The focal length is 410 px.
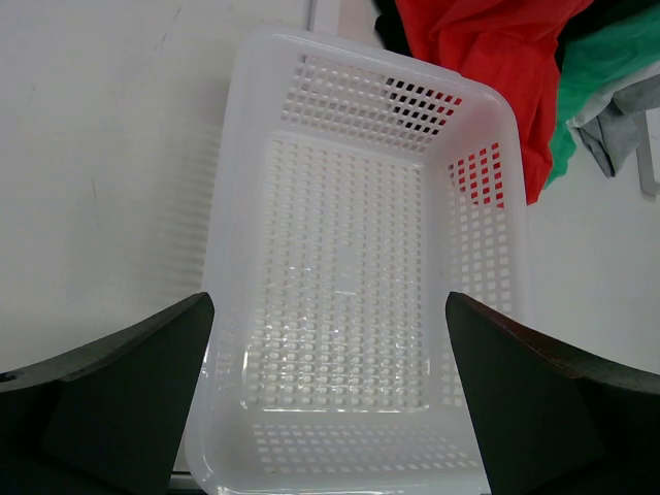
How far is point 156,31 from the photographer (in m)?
0.405

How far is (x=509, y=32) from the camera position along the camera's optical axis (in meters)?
0.396

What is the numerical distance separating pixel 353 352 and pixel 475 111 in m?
0.262

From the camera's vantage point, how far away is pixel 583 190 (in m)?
0.546

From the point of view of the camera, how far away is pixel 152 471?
0.102 meters

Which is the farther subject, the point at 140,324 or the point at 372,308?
the point at 372,308

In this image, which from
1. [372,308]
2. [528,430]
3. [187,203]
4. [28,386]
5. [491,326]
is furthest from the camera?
[372,308]

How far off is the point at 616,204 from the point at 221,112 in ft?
1.761

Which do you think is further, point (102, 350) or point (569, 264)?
point (569, 264)

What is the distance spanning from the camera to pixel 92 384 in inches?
3.03

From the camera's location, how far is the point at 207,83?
0.407 m

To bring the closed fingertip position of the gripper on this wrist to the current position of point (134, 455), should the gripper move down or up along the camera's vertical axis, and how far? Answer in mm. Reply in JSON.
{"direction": "down", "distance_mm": 30}

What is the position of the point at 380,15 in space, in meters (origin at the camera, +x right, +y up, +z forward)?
(0.058, 0.293, 0.495)

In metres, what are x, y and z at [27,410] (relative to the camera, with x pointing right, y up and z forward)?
(-0.047, -0.024, 0.061)

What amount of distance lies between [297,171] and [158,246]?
151 millimetres

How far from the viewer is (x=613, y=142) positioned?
1.845 feet

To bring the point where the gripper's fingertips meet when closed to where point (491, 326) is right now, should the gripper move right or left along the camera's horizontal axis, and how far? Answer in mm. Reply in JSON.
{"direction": "right", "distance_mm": 45}

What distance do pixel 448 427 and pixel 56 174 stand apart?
0.412 m

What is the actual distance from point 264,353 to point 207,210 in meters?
0.140

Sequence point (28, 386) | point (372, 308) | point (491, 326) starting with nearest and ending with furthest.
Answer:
point (28, 386), point (491, 326), point (372, 308)

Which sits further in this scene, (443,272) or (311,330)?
(443,272)

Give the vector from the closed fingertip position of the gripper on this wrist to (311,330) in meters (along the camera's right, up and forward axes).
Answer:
(-0.018, -0.054, 0.228)

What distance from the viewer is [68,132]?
1.166 feet

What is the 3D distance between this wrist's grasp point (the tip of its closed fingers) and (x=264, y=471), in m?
0.170

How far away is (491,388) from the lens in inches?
4.33

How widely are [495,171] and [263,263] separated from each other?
0.237 meters

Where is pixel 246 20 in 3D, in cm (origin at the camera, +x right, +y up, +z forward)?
(-9.4, 25.6, 44.0)
